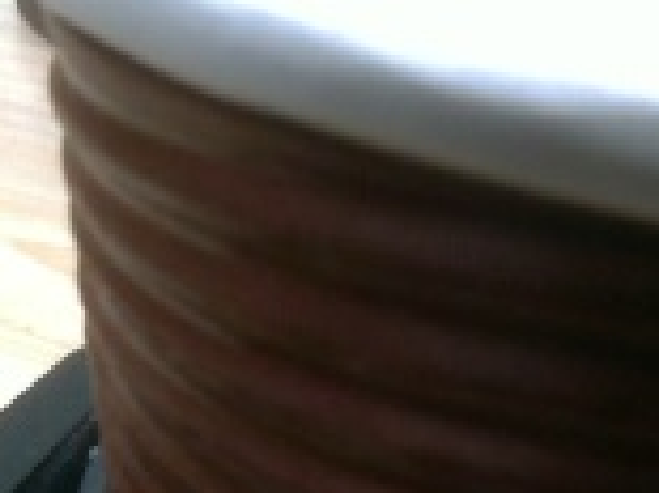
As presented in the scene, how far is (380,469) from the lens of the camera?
44mm

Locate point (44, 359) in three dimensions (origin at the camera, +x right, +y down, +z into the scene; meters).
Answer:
(-0.054, 0.022, 0.191)

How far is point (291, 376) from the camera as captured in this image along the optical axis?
4.5 centimetres

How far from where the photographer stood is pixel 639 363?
0.037 meters

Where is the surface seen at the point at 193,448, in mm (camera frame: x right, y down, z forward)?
(-7, 11, 52)

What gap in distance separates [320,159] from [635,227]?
0.013m

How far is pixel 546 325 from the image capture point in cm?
3.7

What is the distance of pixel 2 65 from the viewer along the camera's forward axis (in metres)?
0.280

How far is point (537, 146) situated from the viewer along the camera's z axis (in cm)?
3.4

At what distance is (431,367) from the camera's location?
40 millimetres

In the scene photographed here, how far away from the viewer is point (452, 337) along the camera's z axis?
1.54 inches

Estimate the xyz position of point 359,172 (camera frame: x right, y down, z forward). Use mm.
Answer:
(1, -3, 38)

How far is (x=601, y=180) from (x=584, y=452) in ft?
0.042

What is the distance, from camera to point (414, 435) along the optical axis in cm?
4.2

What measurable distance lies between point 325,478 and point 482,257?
1.6 centimetres
